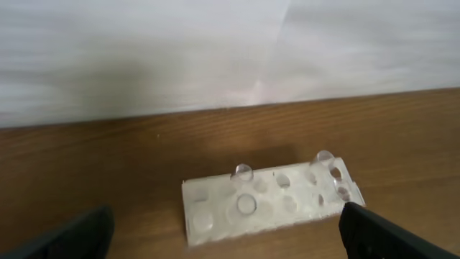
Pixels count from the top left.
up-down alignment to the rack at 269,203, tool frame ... 0.094 m down
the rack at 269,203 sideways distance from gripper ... 0.037 m to the right
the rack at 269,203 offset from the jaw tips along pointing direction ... 0.105 m
